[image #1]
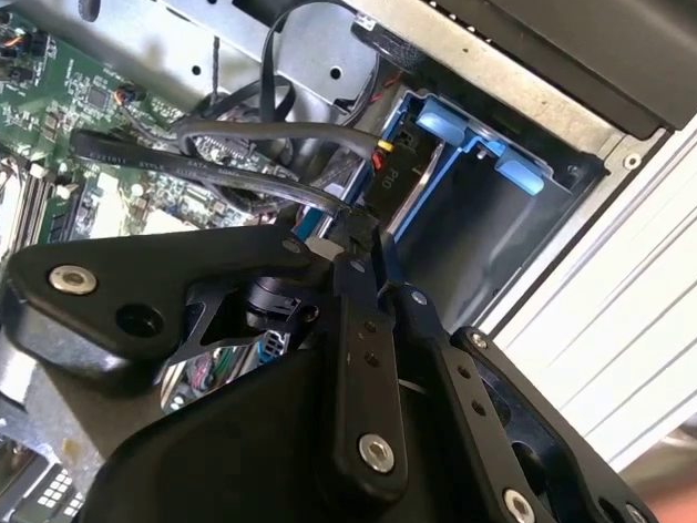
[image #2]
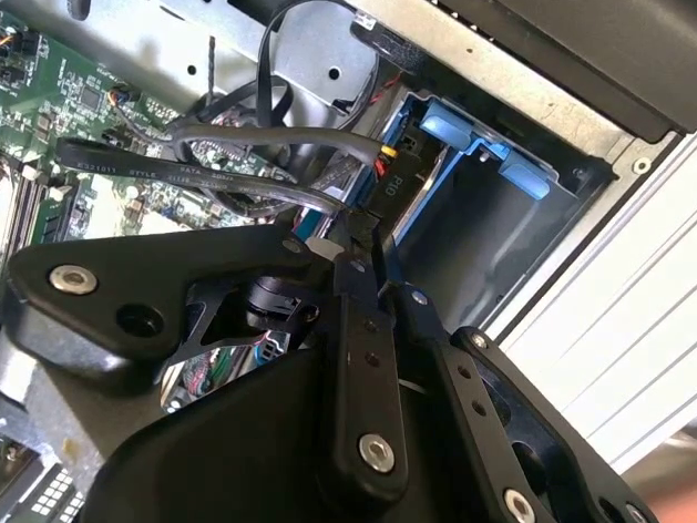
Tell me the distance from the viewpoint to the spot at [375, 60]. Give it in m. 0.185
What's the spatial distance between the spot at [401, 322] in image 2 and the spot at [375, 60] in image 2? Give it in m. 0.124
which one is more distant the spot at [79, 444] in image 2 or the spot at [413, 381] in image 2 spot at [413, 381] in image 2
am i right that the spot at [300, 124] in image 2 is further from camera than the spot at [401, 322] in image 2 Yes.
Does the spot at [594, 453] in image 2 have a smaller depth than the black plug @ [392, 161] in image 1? Yes.
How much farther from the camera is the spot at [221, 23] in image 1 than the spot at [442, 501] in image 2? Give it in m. 0.121
